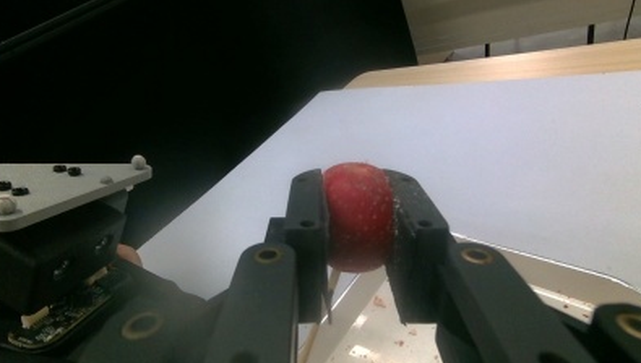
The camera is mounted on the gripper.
Question: For the log: distance between the round red fruit at [359, 216] and pixel [531, 128]? Round it. Tell me briefly.
Answer: 27 centimetres or so.

Question: What's the camera depth reading for the round red fruit at [359, 216]? Round it. Tell me briefly.
Answer: 9 centimetres.

Question: Need to know if pixel [43, 326] is further from the camera than pixel [359, 59].
Answer: No

Question: What's the z-distance of pixel [531, 128] from the camera? Round it. Tell me briefly.
Answer: Pixel [531, 128] sits about 30 centimetres away.

Question: Please report the distance between the lens and pixel [226, 34]. Round it. Tell me briefly.
Answer: 104 centimetres.

Question: whether pixel [589, 141] is farther from the viewer than pixel [400, 342]
Answer: Yes

Question: Quick one: depth of pixel [546, 315]? Round it. Tell me briefly.
Answer: I'd say 5 centimetres.

Question: I need the actual distance from pixel [589, 141] to pixel [359, 59], not the on-screen one. Round it. Tell me briefly.
Answer: Somewhere around 105 centimetres.

